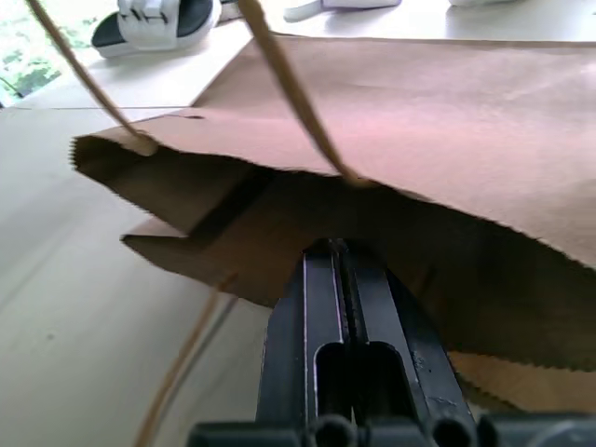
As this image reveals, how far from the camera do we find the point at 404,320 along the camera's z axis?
66 mm

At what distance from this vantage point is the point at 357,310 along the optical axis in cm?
6.7

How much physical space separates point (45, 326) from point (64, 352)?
2.6 cm

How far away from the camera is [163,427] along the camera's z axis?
138 mm

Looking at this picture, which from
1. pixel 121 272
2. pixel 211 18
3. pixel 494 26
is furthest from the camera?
pixel 211 18

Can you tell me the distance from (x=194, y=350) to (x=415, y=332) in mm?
117

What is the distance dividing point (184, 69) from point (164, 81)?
0.027 meters

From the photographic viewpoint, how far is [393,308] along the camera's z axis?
0.222 ft

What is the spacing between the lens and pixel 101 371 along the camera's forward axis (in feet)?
0.538

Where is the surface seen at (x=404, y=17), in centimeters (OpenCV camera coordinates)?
(10.7, -19.9, 35.0)

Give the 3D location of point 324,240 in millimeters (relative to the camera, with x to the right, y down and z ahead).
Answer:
(7, 4, 89)

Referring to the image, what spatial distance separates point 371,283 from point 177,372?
0.113 m

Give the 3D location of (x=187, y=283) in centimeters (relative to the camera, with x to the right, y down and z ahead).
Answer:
(-5.2, 2.9, 17.9)

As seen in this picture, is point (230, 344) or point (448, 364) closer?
point (448, 364)

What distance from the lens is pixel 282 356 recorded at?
2.38 inches

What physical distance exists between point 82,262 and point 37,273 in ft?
0.103

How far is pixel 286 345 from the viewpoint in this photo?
0.204 feet

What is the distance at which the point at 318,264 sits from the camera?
0.078m

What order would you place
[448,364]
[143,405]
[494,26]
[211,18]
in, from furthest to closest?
1. [211,18]
2. [494,26]
3. [143,405]
4. [448,364]

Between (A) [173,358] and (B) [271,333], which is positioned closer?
(B) [271,333]

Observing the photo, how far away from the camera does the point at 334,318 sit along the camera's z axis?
2.56 inches

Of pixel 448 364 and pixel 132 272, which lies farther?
pixel 132 272
